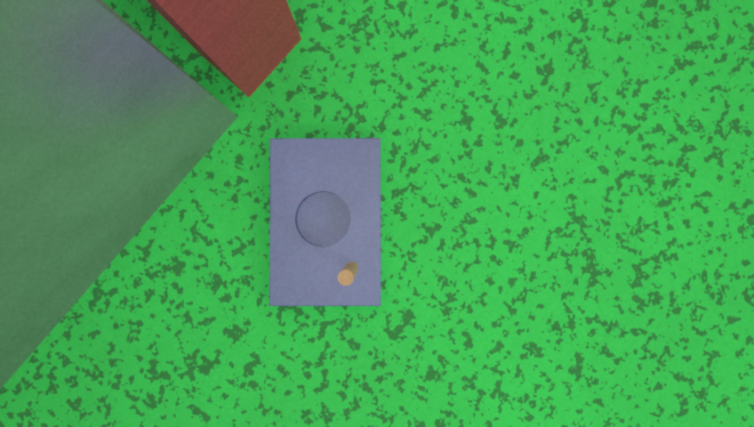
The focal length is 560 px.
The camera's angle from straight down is 2°.
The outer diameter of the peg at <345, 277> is 0.7 cm.
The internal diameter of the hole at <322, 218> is 3.1 cm.
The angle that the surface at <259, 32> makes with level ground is 90°.
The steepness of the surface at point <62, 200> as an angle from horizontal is 90°.
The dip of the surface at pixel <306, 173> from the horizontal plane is 0°.
